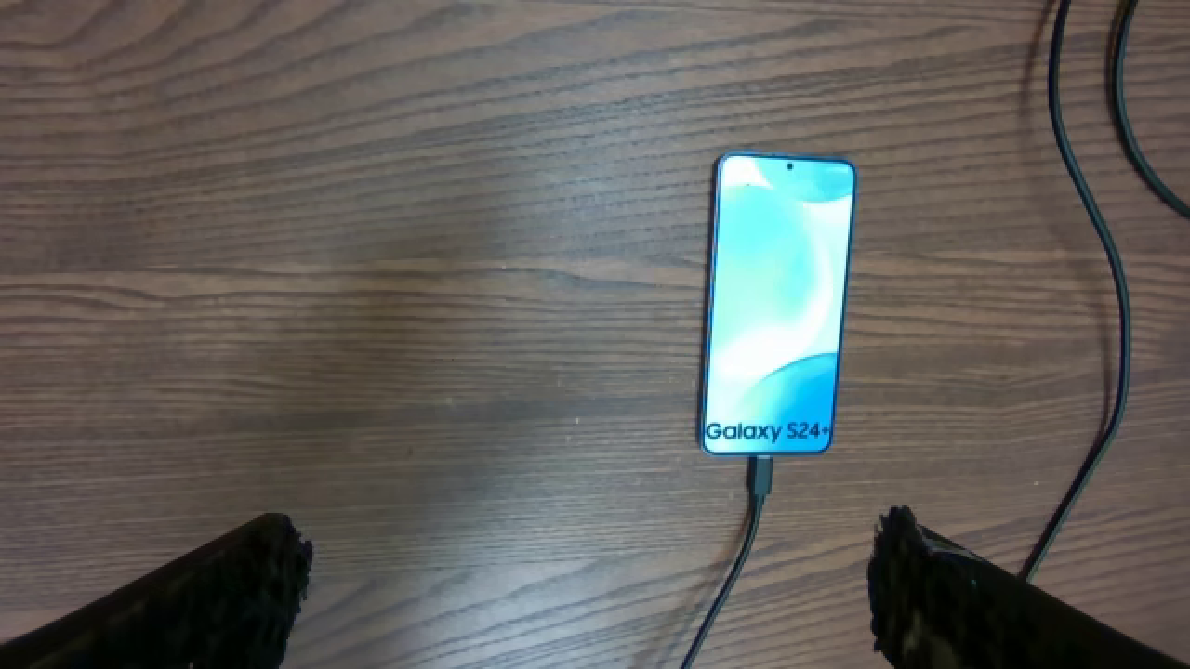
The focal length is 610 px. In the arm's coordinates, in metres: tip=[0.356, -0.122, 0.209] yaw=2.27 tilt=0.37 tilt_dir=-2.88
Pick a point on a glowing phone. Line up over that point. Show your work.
Glowing phone: pixel (778, 307)
Where the gripper would land: (525, 350)
Gap right in the image ~ 0.131 m
Gap up in the image ~ 0.023 m
Image right, in the arm's axes = (cos(yaw), sin(yaw)) = (cos(2.27), sin(2.27)) = (-0.644, 0.765)
Image up, in the arm's axes = (-sin(yaw), cos(yaw)) = (-0.765, -0.644)
Move = gap right * image right + gap up * image up = 0.131 * (-0.644, 0.765) + 0.023 * (-0.765, -0.644) = (-0.102, 0.085) m
New position = tip + move = (0.356, -0.122) + (-0.102, 0.085) = (0.254, -0.037) m
Length of the move = sqrt((-0.102)**2 + 0.085**2) = 0.133 m
Lined up before the move (within 0.02 m)? 0.133 >= 0.02, so no
